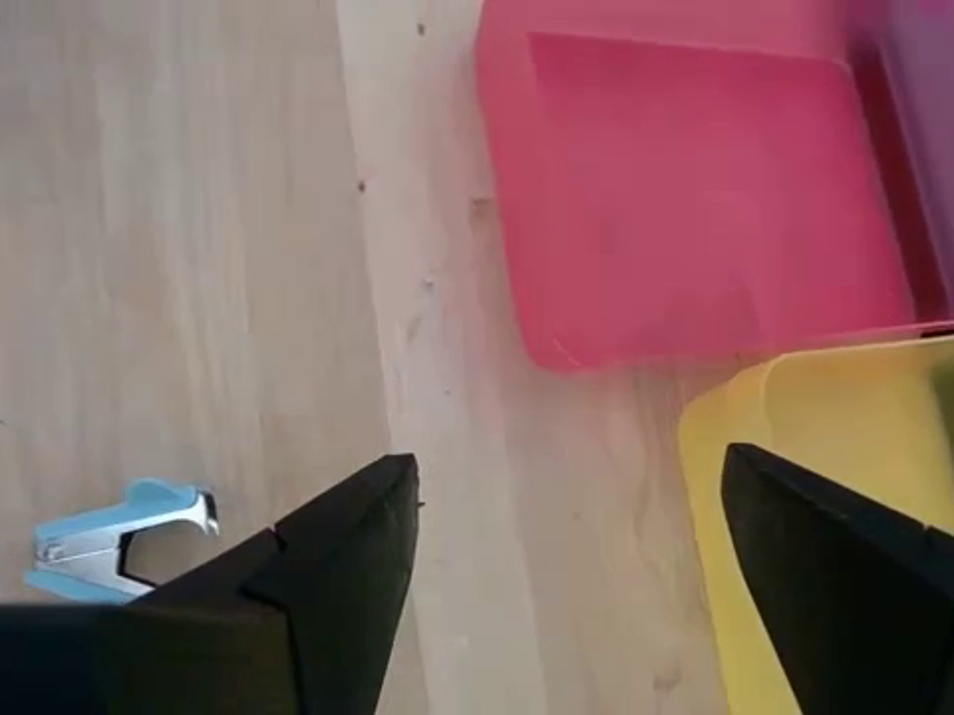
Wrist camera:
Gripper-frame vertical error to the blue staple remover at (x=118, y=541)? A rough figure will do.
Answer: 0.07 m down
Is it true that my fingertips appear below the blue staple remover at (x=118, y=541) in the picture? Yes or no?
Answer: no
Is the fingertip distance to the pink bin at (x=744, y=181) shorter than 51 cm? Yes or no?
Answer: yes
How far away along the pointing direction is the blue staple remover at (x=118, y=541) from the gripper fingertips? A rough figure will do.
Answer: 0.07 m
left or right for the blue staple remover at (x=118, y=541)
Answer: left
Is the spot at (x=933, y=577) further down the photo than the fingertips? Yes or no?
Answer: yes
